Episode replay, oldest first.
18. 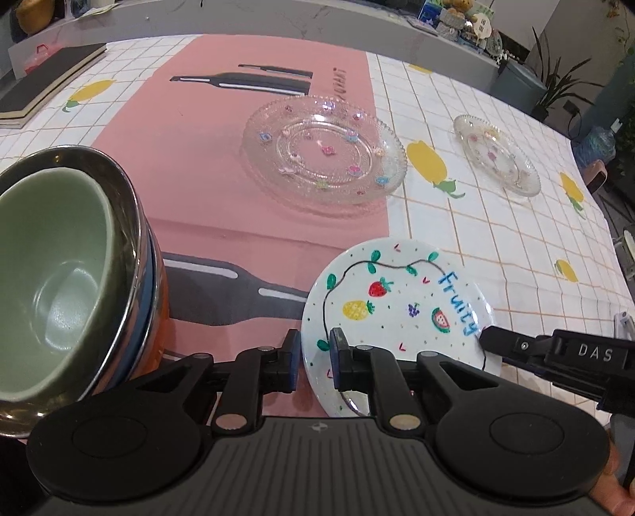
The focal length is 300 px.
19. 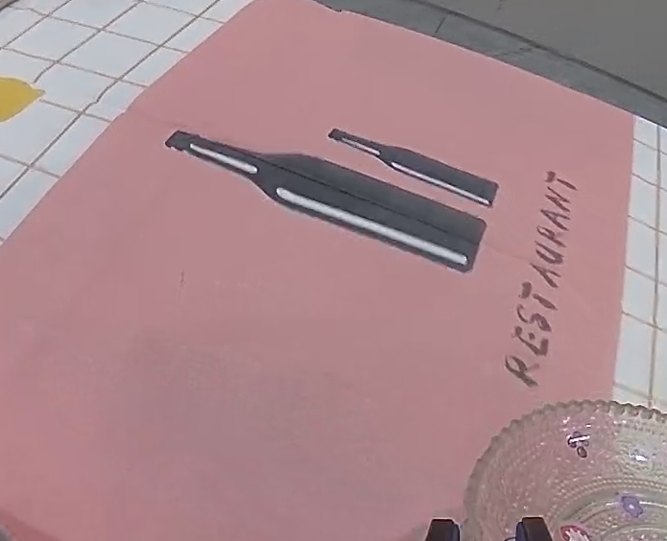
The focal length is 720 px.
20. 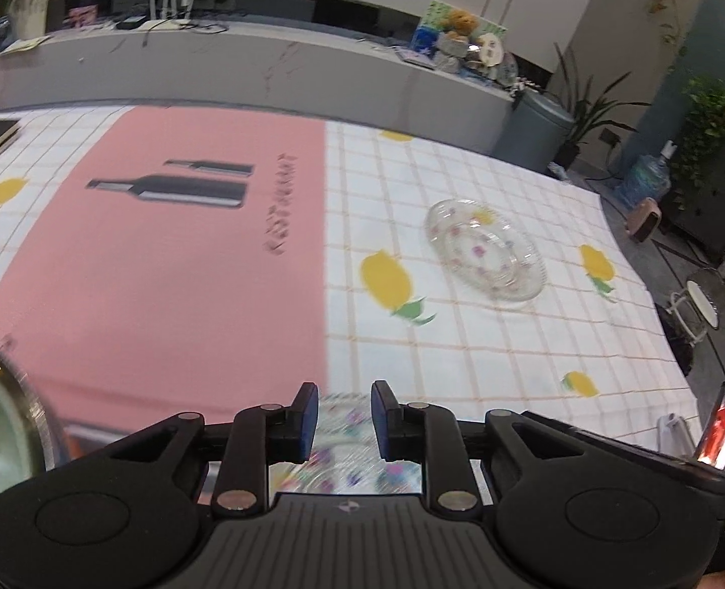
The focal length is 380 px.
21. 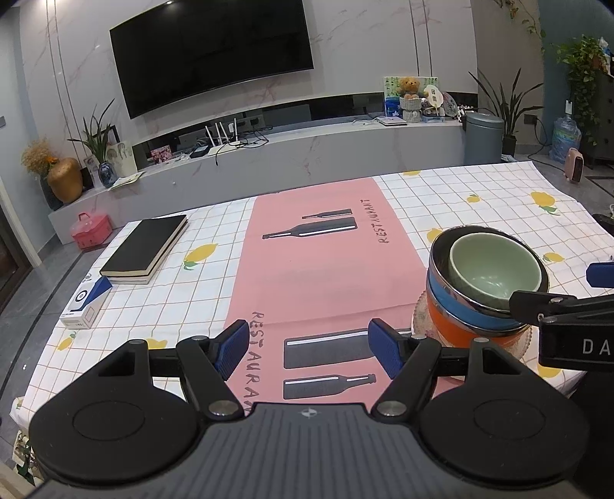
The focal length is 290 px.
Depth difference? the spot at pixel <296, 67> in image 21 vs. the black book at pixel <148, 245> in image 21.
0.827 meters
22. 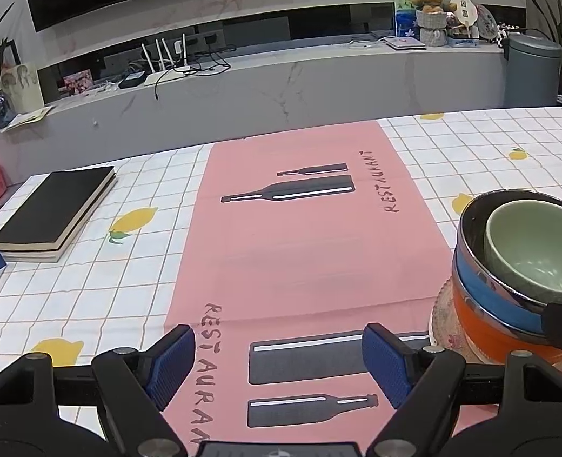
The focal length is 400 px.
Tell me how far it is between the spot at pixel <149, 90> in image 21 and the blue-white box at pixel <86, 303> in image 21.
1.544 meters
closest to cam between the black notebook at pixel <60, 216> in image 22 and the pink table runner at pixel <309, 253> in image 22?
the pink table runner
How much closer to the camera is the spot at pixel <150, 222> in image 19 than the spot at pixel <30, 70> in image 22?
1.251 meters
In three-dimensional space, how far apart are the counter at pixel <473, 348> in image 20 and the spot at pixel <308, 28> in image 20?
1.555 meters
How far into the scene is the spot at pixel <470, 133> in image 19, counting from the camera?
0.426 meters
